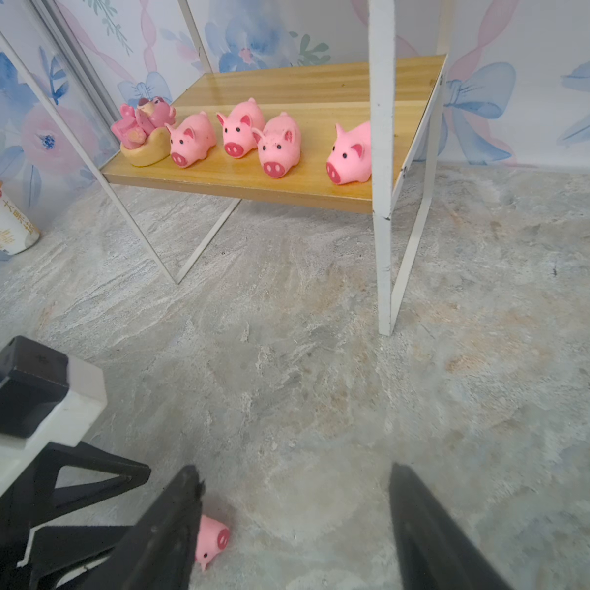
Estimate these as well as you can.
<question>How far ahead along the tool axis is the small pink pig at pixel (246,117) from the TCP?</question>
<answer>9.4 in from the fingertips.</answer>
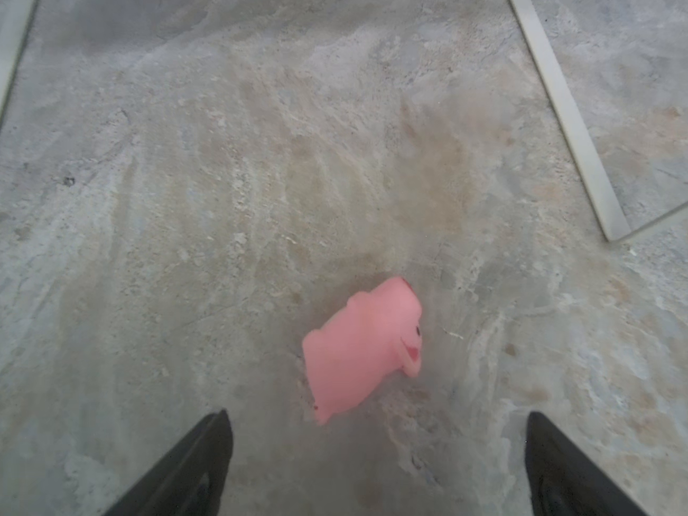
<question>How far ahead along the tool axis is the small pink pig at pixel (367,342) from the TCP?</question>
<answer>0.9 in from the fingertips.</answer>
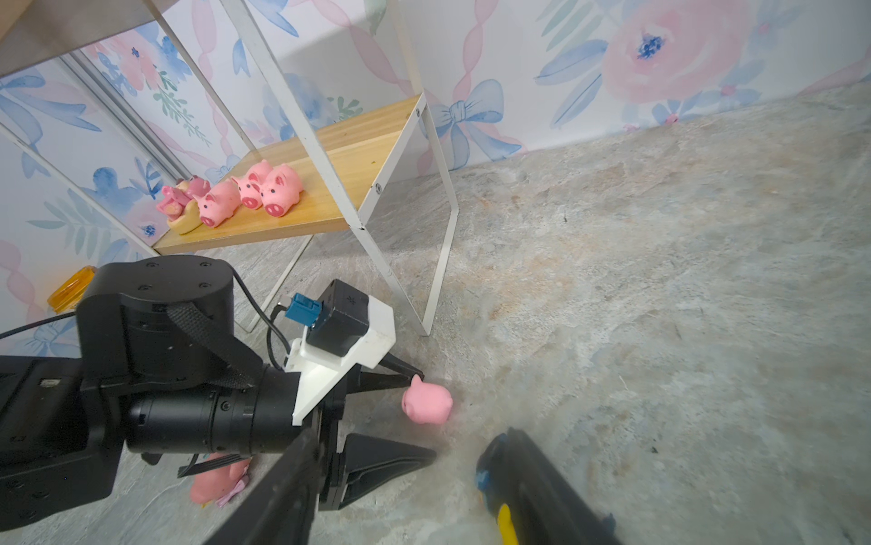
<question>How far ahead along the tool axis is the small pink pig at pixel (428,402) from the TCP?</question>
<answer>4.7 in from the fingertips.</answer>
